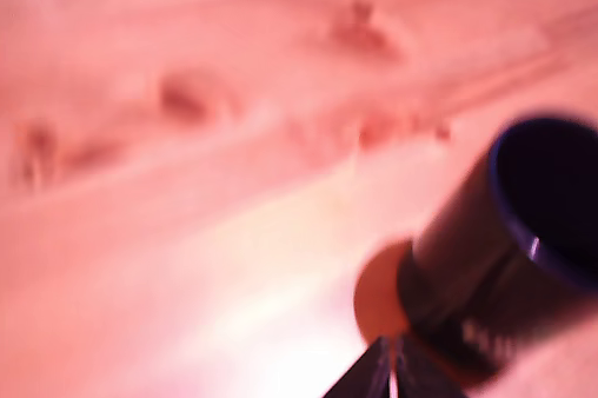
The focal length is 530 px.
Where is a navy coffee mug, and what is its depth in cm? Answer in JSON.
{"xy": [558, 227], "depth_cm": 25.4}
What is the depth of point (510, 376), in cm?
25.7
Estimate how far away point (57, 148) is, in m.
0.24
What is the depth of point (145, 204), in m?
0.24
